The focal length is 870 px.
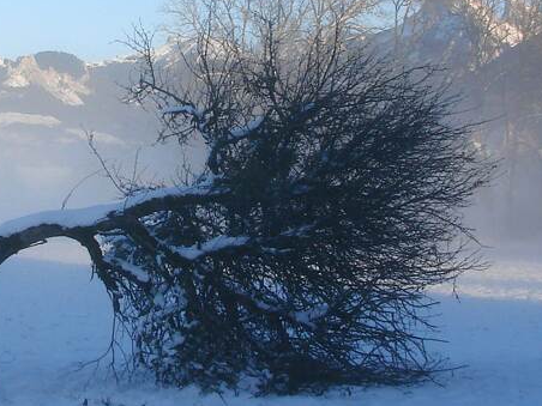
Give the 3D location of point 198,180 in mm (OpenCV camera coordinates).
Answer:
(-969, -305, 11572)

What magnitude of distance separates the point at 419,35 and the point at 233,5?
8.51 m

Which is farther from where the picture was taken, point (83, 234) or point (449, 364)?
point (449, 364)

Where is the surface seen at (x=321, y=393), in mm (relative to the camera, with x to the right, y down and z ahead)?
(643, 2443, 11229)

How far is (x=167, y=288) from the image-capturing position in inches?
449

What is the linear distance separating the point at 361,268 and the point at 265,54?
3.23 metres

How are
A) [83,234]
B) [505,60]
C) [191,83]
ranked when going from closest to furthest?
1. [83,234]
2. [191,83]
3. [505,60]

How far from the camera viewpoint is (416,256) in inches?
455

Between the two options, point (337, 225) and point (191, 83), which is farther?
point (191, 83)

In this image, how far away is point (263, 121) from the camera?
11204 mm

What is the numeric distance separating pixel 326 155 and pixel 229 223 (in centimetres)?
153

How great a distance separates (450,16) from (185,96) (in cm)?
3344

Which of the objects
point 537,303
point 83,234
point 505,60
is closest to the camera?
point 83,234

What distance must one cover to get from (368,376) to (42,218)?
4.78 metres

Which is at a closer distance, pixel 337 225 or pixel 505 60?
pixel 337 225

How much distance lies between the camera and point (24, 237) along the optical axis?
35.0 feet

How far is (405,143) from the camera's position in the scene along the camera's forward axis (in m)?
11.0

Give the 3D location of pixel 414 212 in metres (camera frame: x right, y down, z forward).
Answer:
(1.80, 0.13, 11.47)

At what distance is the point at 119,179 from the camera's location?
13.0 m

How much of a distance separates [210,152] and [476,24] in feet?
113

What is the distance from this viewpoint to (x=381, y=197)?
36.2 ft

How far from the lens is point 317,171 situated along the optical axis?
1097 cm

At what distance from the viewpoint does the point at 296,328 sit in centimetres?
1139
